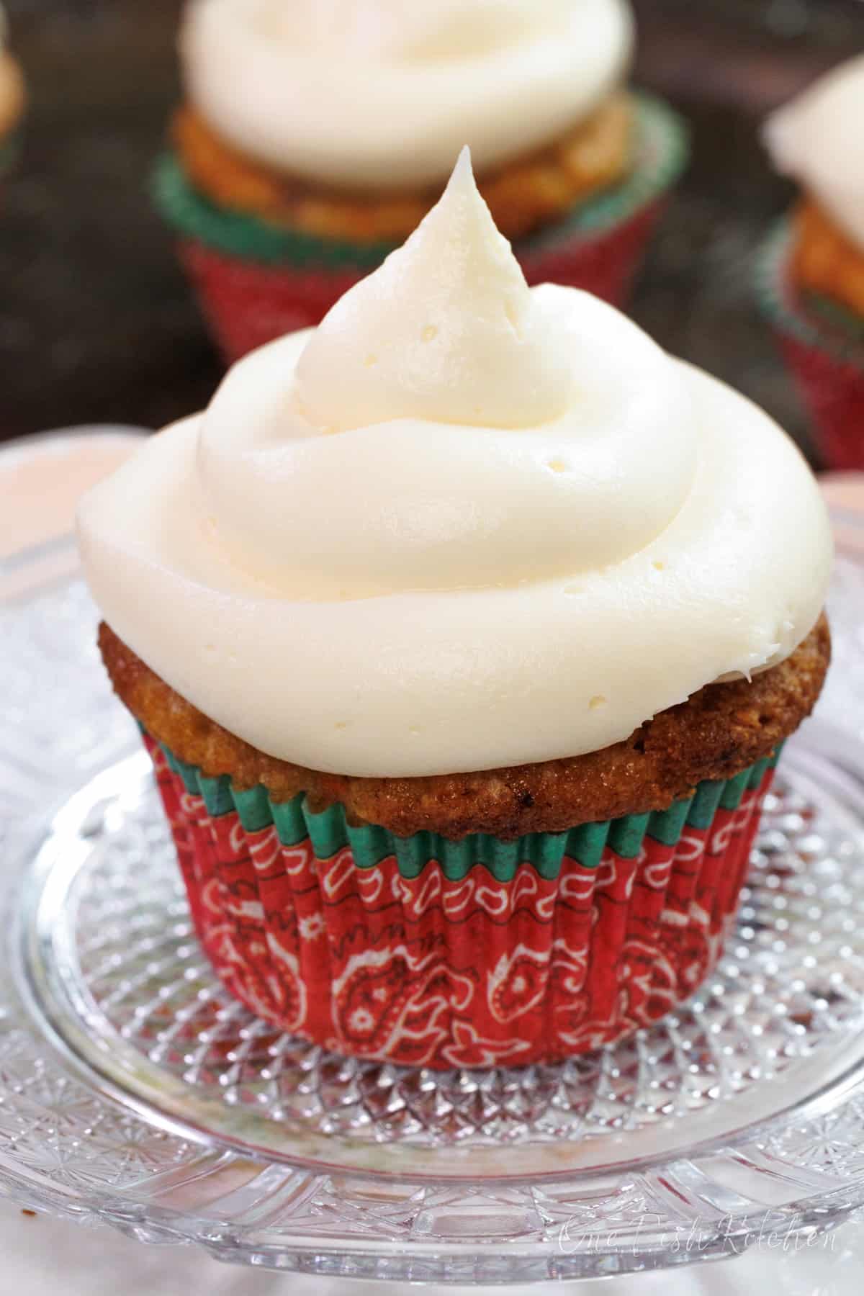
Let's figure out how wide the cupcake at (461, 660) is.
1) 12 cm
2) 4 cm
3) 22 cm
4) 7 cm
4) 7 cm
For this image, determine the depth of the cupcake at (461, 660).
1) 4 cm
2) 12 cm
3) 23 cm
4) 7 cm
3) 23 cm
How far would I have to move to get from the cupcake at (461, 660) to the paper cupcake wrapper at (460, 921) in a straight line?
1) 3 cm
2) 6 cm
1) 3 cm
